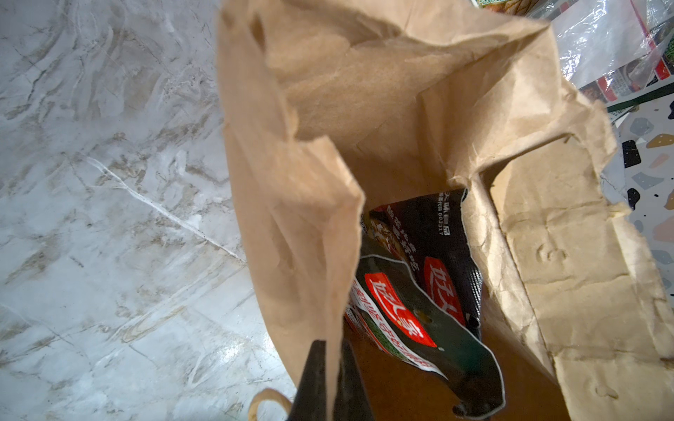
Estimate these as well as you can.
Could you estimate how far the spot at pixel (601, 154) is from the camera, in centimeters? 10.4
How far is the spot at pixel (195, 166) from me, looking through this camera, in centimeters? 30.2
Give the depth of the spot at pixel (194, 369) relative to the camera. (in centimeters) 30.1
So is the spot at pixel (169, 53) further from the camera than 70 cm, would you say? no
